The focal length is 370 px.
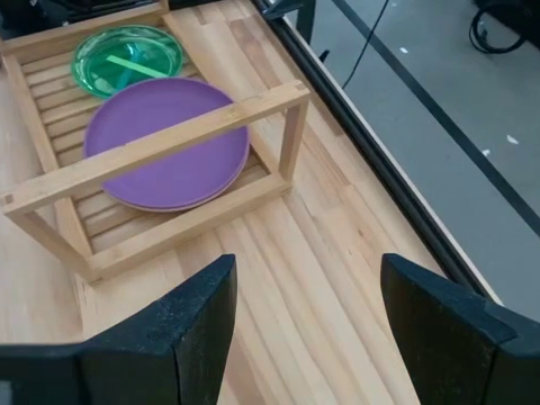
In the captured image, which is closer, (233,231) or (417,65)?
(233,231)

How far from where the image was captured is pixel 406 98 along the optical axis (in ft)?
6.110

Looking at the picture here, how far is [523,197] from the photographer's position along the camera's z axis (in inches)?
62.73

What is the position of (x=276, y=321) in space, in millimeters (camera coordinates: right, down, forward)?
(7, 127, 389)

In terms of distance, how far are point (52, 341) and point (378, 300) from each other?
0.343 metres

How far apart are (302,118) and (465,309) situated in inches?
11.89

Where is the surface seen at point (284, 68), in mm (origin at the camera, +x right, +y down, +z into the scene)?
(23, -215, 587)

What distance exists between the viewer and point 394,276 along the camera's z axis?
0.096 metres

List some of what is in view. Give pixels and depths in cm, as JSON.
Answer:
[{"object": "shelf", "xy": [156, 152], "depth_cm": 28.4}]

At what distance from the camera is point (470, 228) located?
4.910ft

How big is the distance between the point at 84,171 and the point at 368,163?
35.9 centimetres

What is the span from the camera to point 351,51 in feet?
6.636

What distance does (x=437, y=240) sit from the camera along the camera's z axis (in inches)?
17.22

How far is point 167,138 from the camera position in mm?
291

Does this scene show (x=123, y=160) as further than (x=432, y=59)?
No

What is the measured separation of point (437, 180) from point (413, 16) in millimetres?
1246

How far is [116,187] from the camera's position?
0.425m

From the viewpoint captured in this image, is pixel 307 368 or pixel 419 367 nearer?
pixel 419 367
